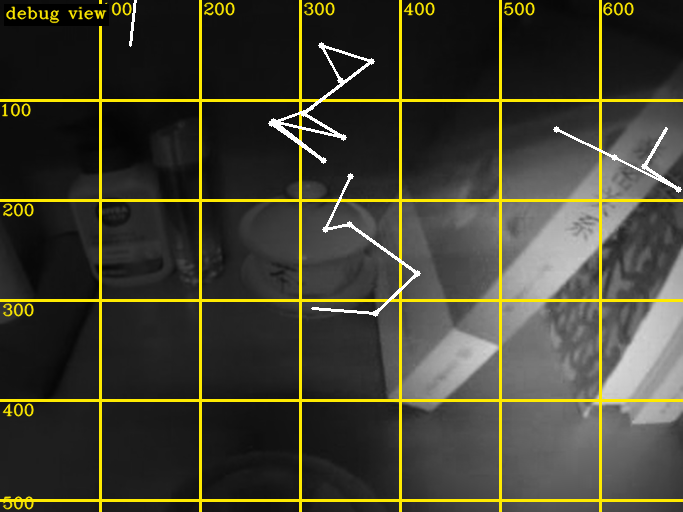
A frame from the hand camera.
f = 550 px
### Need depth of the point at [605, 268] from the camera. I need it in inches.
11.0 inches

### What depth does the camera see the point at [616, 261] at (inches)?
10.7 inches

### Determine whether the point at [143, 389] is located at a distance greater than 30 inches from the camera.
no

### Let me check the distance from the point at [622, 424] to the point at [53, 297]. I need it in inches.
14.6 inches

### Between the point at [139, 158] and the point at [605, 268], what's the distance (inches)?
11.2 inches

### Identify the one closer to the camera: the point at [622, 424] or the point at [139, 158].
the point at [622, 424]

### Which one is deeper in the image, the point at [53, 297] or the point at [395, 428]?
the point at [53, 297]

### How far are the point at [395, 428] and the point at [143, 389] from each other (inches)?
5.7 inches

